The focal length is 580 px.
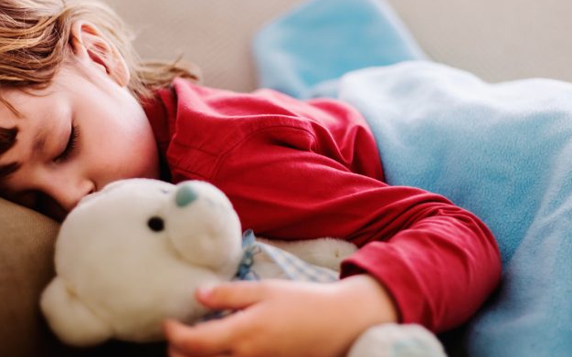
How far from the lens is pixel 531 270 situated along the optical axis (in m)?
0.55

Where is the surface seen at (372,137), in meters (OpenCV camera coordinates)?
(0.11, -0.05, 0.76)

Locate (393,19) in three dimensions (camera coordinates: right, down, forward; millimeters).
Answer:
(205, -304, 1111)

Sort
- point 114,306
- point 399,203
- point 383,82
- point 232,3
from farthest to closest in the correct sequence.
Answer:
point 232,3, point 383,82, point 399,203, point 114,306

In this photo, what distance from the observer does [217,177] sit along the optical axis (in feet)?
2.06

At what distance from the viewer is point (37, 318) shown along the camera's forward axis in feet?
1.66

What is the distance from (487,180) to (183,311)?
379 mm

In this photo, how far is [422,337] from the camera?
1.39ft

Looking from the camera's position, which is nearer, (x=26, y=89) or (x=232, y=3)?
(x=26, y=89)

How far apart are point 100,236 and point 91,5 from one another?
22.1 inches

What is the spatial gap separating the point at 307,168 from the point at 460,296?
203 mm

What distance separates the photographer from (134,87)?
2.70 feet

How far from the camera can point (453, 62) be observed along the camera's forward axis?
3.52 ft

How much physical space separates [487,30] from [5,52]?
83 centimetres

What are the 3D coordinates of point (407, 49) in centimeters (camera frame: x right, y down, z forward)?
(22, -24, 107)

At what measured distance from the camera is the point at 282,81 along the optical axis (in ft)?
3.39

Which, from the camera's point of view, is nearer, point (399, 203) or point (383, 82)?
point (399, 203)

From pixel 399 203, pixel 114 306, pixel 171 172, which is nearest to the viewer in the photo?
pixel 114 306

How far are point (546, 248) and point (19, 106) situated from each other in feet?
1.79

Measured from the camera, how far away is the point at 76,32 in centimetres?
76

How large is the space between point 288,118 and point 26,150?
28 centimetres

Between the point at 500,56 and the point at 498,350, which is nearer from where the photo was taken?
the point at 498,350

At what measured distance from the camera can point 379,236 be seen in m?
0.59
